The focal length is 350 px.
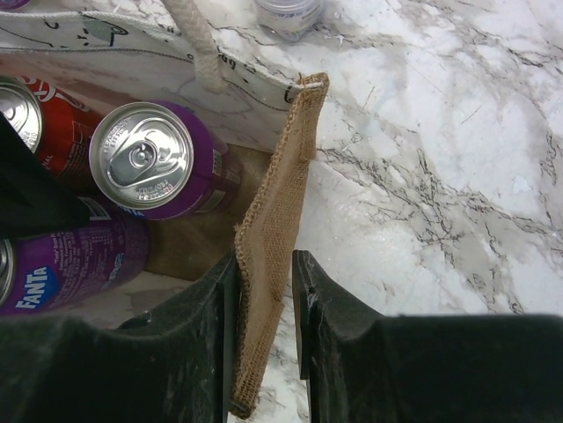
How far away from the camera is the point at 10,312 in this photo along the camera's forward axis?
149mm

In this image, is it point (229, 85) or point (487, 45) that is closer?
point (229, 85)

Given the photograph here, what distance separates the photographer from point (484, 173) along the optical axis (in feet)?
0.909

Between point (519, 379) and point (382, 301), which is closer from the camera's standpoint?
point (519, 379)

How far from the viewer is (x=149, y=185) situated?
0.173 m

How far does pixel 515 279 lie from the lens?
0.277 m

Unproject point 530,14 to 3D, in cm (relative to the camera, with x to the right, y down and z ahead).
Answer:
(19.8, -15.9, 27.4)

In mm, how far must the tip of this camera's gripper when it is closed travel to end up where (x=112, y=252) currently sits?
101

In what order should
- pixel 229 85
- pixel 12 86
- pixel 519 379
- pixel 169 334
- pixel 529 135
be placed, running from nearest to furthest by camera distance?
pixel 519 379 → pixel 169 334 → pixel 229 85 → pixel 12 86 → pixel 529 135

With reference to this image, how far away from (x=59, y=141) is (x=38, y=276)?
0.244 feet

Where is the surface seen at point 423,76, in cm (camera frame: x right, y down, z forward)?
(11.4, -11.1, 27.9)

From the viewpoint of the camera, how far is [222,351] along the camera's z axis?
10.0 centimetres

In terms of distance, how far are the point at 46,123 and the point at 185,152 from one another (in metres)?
0.075

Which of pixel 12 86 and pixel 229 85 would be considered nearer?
pixel 229 85

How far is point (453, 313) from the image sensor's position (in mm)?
279

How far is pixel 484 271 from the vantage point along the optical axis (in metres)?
0.278

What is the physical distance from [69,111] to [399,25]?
0.250 meters

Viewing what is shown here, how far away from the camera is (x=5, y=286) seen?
14.1 centimetres

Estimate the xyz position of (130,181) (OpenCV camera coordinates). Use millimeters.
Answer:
(-77, -16, 174)

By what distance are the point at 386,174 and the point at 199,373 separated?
9.49 inches

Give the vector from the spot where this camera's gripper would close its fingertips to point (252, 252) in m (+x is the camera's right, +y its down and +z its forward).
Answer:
(-0.004, -0.004, -0.020)

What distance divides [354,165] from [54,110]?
206 mm

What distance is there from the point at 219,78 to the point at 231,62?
15mm

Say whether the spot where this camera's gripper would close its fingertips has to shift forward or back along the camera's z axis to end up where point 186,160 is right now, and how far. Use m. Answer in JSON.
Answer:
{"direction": "forward", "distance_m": 0.023}

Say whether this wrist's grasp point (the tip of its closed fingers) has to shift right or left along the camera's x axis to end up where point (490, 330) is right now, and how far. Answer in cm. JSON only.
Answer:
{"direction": "right", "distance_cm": 2.7}

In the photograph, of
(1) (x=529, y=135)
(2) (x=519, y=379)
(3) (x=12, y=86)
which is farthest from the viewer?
(1) (x=529, y=135)

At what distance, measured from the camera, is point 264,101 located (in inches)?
6.02
